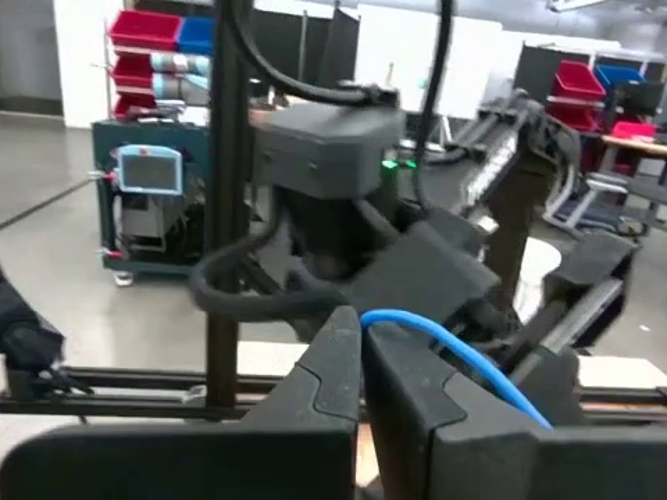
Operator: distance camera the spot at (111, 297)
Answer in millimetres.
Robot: 2300 mm
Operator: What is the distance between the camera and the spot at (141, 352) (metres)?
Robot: 1.908 m
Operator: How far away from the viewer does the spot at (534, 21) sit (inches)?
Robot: 190.0 in
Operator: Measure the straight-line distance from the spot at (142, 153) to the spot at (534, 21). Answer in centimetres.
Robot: 452.8 cm
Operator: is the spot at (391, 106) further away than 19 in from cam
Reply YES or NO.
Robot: NO
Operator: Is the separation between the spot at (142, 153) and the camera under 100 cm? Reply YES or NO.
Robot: NO
